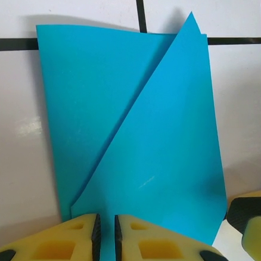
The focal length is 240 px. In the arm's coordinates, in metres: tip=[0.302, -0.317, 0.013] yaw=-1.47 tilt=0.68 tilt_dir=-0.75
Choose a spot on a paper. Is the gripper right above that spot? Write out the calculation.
Paper: pixel (153, 144)
Spot straight below the gripper: (103, 222)
Gap right in the image ≈ 0.025 m
Gap up in the image ≈ 0.032 m
Image right, in the arm's axes = (cos(yaw), sin(yaw)) = (cos(-1.47), sin(-1.47)) = (0.101, -0.995)
Image up, in the arm's axes = (-sin(yaw), cos(yaw)) = (0.995, 0.101)
Move = gap right × image right + gap up × image up = 0.025 × (0.101, -0.995) + 0.032 × (0.995, 0.101) = (0.034, -0.022) m
New position = tip + move = (0.302, -0.317) + (0.034, -0.022) = (0.336, -0.339) m
Distance to move = √(0.034² + (-0.022)²) = 0.040 m
Lined up (within 0.02 m)? 0.040 ≥ 0.02, so no
